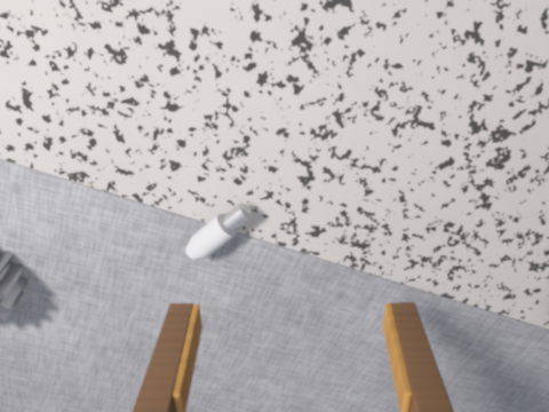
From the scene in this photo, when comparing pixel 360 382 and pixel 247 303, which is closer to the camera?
pixel 247 303

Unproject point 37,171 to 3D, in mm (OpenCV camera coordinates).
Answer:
(-112, -16, 245)

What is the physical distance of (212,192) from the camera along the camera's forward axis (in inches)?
9.79

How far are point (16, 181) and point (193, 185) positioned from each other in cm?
8.4

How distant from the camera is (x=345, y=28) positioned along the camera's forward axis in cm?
20.3

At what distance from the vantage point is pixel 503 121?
0.221 metres

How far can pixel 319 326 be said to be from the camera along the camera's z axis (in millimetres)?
296

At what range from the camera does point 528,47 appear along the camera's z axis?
0.203 meters

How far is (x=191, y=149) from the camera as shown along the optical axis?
23.6 centimetres

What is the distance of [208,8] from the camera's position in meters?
0.201

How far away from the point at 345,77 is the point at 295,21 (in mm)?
31

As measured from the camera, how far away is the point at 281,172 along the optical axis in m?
0.241

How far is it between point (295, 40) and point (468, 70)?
0.238 ft

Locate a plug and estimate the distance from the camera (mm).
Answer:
(217, 232), 245 mm

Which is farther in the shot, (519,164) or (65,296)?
(65,296)

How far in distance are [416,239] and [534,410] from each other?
0.554ft

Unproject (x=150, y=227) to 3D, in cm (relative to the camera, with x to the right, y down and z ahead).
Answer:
(-6.2, 1.1, 26.1)

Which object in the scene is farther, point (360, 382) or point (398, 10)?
point (360, 382)
